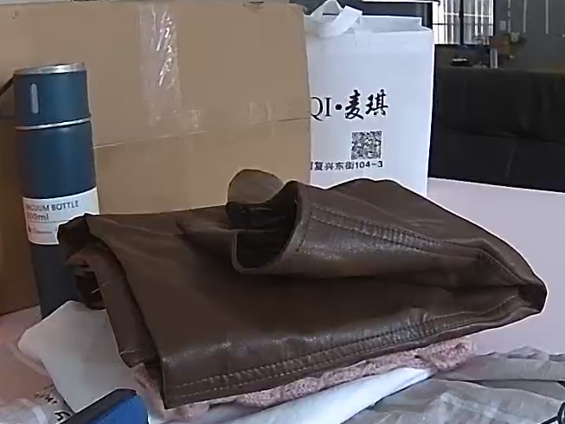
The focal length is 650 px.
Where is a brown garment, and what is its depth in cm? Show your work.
Location: (260, 291)
Edge pixels: (281, 187), (330, 369)
Size in pixels = sqrt((330 - 281)^2 + (369 - 187)^2) = 188 px
Physical size ≈ 9.7 cm
Depth = focal length * physical size / size in pixels = 650 * 9.7 / 188 = 33.5 cm
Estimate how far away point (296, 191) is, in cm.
32.5
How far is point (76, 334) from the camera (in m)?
0.388
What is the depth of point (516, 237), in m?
0.765
